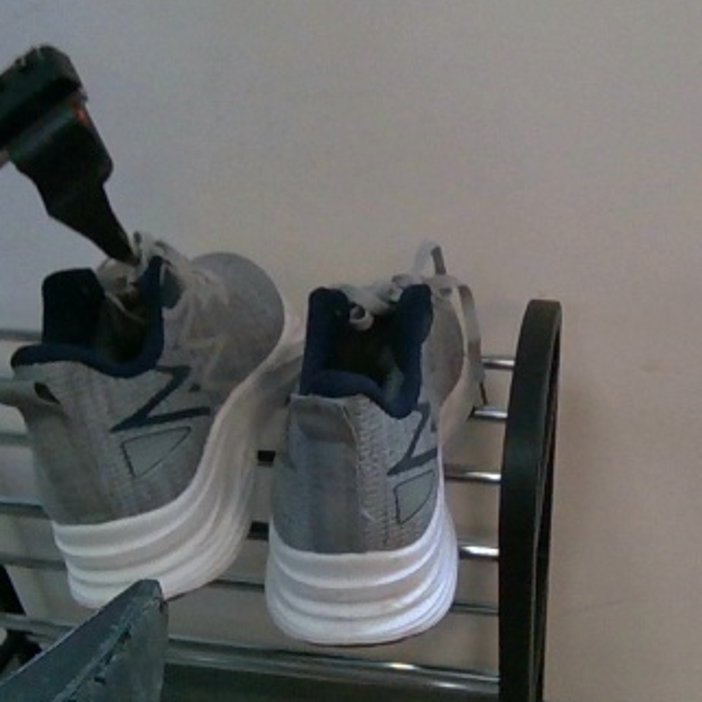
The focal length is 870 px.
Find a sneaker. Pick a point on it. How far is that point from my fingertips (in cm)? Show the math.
Where the fingertips would meet: pixel (526, 613), depth ≈ 10.0 cm
Sneaker: pixel (158, 375), depth ≈ 35.3 cm
Ahead = object depth - fingertip depth = 35.3 - 10.0 = 25.3 cm
Right of the fingertips ≈ -12.9 cm
Down from the fingertips ≈ -4.0 cm
Distance = √(ahead² + right² + down²) = √(25.3² + (-12.9)² + (-4.0)²) = 28.7 cm
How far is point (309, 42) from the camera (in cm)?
49.8
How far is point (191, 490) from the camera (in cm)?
36.8
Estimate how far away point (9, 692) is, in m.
0.08
